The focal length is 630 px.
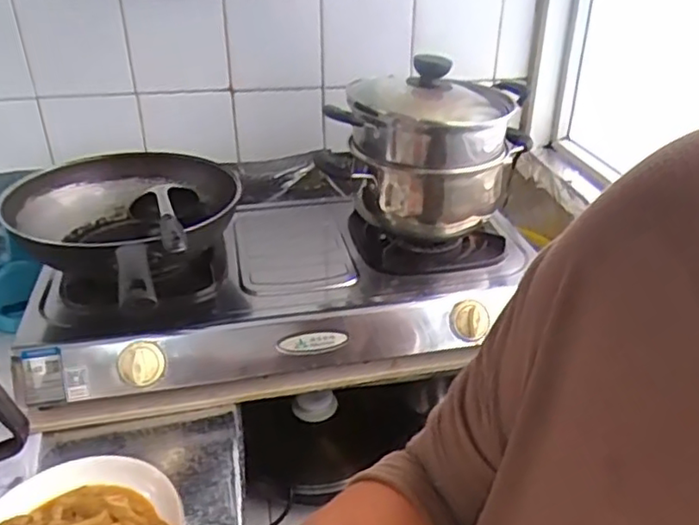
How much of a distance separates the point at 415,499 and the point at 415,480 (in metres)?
0.011

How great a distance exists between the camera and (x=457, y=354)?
0.841 m

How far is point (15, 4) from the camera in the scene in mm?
973

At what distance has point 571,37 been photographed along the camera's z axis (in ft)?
3.381

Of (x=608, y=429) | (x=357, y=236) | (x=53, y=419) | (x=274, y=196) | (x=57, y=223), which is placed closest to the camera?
(x=608, y=429)

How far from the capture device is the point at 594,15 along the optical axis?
1003 millimetres

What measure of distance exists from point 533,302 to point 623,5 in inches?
34.58

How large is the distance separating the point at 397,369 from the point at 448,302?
0.112 m

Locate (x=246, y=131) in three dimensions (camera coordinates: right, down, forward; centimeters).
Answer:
(-18.0, -23.0, 110.6)

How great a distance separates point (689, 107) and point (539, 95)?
9.29 inches

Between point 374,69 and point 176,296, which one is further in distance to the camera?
point 374,69

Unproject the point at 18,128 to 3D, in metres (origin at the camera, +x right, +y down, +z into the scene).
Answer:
(-0.565, -0.228, 1.079)

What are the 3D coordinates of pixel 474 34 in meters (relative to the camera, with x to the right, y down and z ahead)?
(0.211, -0.384, 1.060)

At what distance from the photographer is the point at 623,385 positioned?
23.2 cm

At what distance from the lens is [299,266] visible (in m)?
0.920

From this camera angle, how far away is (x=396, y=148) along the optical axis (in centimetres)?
87.2

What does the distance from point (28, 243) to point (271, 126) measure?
1.676 feet

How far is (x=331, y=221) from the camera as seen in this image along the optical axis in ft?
3.417

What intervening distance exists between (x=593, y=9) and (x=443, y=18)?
0.776ft

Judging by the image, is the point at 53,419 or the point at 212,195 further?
the point at 212,195

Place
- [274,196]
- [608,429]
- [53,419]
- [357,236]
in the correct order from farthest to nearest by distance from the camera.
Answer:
[274,196], [357,236], [53,419], [608,429]

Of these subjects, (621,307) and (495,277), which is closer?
(621,307)

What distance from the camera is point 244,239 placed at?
0.965 m
